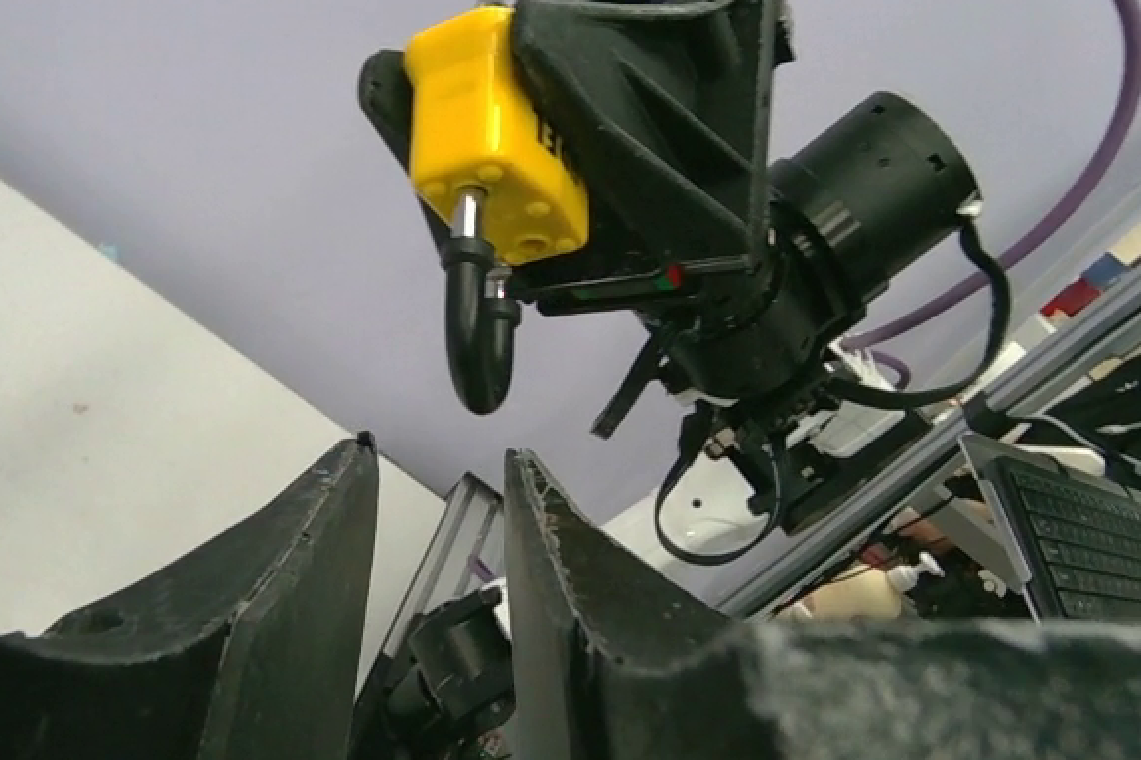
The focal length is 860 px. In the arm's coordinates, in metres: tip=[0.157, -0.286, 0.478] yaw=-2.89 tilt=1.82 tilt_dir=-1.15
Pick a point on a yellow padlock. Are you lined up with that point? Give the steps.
Yellow padlock: pixel (493, 135)
Going straight down, the gripper lands: below the picture
Offset right in the picture ~ -0.016 m
Offset up in the picture ~ 0.042 m
Picture right, in the arm's axes = (cos(yaw), sin(yaw)) = (cos(-2.89), sin(-2.89)) = (-0.969, -0.249)
Picture up, in the arm's axes = (-sin(yaw), cos(yaw)) = (0.249, -0.969)
Move = offset right * picture right + offset up * picture up = -0.016 * (-0.969, -0.249) + 0.042 * (0.249, -0.969) = (0.026, -0.037) m
New position = tip + move = (0.157, -0.286) + (0.026, -0.037) = (0.183, -0.323) m
Distance to move = sqrt(0.026**2 + (-0.037)**2) = 0.045 m
Lined up (within 0.02 m)? 0.045 >= 0.02, so no
